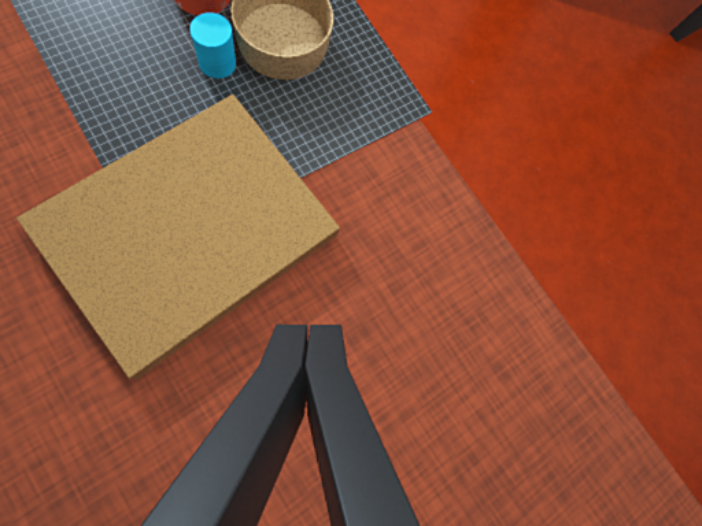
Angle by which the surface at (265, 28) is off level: 0°
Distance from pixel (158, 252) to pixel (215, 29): 22.3 cm
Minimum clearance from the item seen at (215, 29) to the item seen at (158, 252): 3.8 cm
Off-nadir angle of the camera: 17°
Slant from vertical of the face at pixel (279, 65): 3°
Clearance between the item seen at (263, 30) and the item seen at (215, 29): 0.5 cm
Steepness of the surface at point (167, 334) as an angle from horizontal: 0°
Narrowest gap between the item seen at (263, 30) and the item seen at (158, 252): 4.8 cm
